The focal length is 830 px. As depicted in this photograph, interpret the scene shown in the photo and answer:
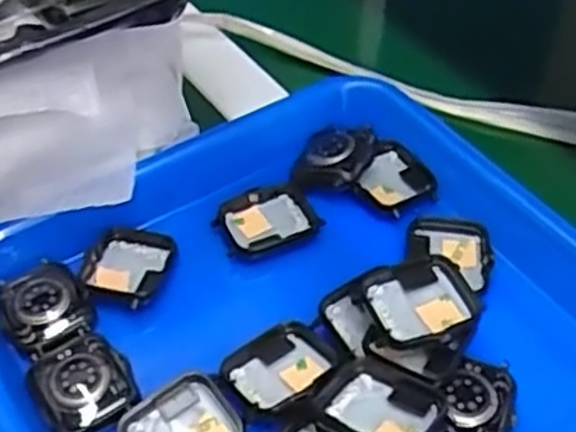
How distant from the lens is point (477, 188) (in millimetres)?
410

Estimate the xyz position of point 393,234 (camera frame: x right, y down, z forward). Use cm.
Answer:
(5.0, 0.9, 39.7)

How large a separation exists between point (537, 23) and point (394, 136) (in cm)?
96.9

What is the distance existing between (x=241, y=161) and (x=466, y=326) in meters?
0.15

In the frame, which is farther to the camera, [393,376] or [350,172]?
[350,172]

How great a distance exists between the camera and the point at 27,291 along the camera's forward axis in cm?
36.9

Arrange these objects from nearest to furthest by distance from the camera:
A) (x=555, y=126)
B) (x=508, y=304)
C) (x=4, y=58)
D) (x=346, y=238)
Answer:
(x=4, y=58) < (x=508, y=304) < (x=346, y=238) < (x=555, y=126)

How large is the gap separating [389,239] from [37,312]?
0.17m

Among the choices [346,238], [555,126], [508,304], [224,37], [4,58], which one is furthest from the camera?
[224,37]

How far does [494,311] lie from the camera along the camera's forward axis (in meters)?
0.36

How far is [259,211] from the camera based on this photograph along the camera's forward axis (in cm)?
40.5

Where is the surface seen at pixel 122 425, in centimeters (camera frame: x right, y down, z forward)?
(-6.5, 8.2, 32.3)

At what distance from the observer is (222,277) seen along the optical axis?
387mm

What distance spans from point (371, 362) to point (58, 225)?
159 mm

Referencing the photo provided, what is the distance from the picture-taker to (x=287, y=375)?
343mm

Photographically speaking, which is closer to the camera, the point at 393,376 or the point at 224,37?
the point at 393,376

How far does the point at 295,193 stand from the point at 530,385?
14.3 cm

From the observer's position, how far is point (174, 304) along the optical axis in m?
0.38

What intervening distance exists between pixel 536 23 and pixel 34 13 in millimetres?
1085

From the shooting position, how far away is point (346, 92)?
0.43 metres

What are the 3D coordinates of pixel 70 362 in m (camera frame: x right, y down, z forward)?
(-0.091, 0.062, 0.344)

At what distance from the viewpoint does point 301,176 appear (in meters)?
0.42

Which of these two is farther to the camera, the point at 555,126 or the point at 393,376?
the point at 555,126
